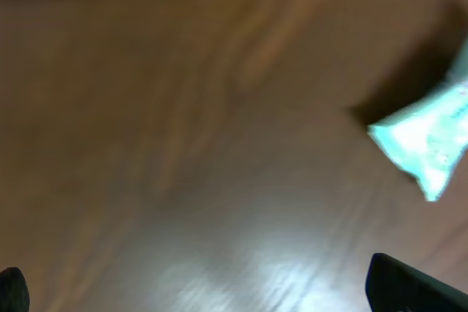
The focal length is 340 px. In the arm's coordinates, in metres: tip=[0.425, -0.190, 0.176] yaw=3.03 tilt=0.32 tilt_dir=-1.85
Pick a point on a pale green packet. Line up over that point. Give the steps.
Pale green packet: at (425, 136)
Spot straight below the gripper: (177, 183)
Gap right in the picture: about 0.195 m
Gap up in the picture: about 0.041 m
Picture right, in the arm's axes = (cos(yaw), sin(yaw)) = (cos(3.03), sin(3.03)) = (-0.994, 0.111)
Picture up, in the arm's axes = (-sin(yaw), cos(yaw)) = (-0.111, -0.994)
Move = gap right * picture right + gap up * picture up = 0.195 * (-0.994, 0.111) + 0.041 * (-0.111, -0.994) = (-0.198, -0.019) m
New position = tip + move = (0.425, -0.190) + (-0.198, -0.019) = (0.227, -0.209) m
Distance to move = sqrt((-0.198)^2 + (-0.019)^2) = 0.199 m
Already lined up (within 0.02 m)? 0.199 >= 0.02, so no
